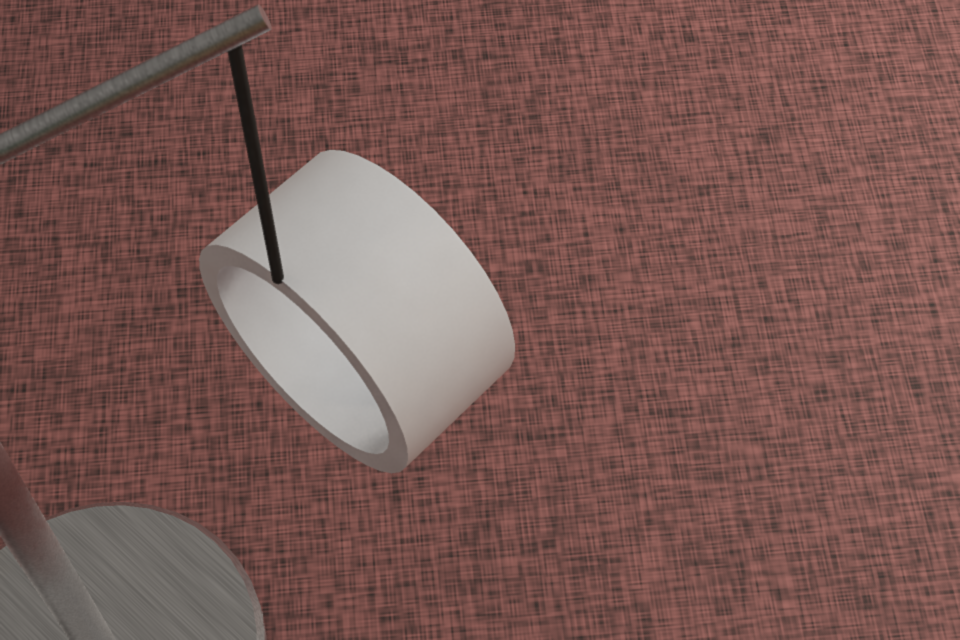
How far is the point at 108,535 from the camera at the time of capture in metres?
0.667

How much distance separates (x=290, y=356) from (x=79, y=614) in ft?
0.477

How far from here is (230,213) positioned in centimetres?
76.7

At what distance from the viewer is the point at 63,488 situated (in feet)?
2.273

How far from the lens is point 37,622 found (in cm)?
64.8

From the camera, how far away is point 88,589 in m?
0.655

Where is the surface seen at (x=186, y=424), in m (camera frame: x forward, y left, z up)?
(0.709, 0.133, -0.047)

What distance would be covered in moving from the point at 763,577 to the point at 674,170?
21.6cm

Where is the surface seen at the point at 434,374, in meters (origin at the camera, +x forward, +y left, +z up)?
(0.461, 0.013, -0.016)

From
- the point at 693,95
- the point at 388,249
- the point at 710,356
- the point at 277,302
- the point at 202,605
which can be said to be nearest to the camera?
the point at 388,249

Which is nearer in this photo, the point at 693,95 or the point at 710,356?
the point at 710,356

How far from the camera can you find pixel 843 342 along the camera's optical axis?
73.5 centimetres

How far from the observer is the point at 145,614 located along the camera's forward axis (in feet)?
2.132

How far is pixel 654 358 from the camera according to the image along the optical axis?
2.394 feet

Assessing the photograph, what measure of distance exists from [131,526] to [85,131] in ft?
0.740

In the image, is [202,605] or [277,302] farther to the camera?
[202,605]

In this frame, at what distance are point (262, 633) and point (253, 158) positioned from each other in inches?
12.14

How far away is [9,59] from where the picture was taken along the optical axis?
0.813 m

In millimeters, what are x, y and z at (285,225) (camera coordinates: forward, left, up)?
(460, 57, 28)

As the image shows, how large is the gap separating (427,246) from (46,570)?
0.194 meters

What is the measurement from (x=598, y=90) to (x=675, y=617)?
284 mm

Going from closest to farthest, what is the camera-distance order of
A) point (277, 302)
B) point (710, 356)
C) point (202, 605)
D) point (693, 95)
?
point (277, 302), point (202, 605), point (710, 356), point (693, 95)

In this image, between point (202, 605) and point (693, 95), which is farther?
point (693, 95)
